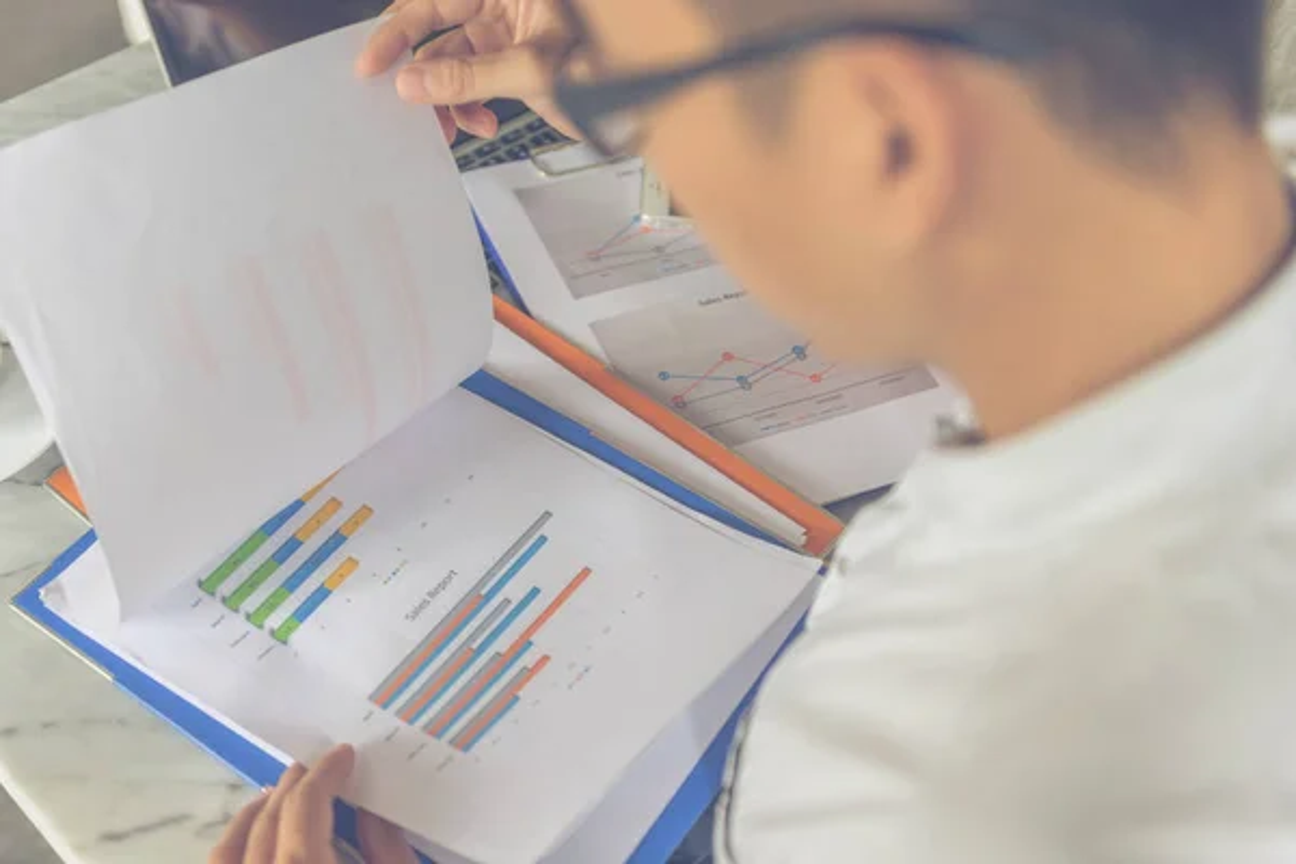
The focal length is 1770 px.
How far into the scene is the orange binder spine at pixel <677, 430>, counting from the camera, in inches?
The depth is 30.1 in.
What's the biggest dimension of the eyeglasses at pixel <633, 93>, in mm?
Maybe 141 mm.
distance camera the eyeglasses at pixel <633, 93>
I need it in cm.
I'd estimate 53.5 cm.
